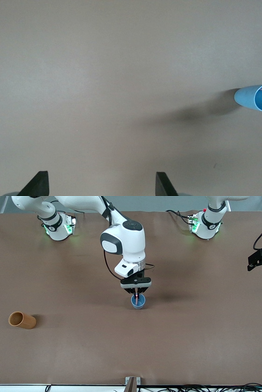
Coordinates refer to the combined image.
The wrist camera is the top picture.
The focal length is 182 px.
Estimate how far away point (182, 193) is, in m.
0.643
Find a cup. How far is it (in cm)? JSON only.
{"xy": [249, 98], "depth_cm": 52.8}
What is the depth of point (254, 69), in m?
0.589
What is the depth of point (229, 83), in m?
0.596
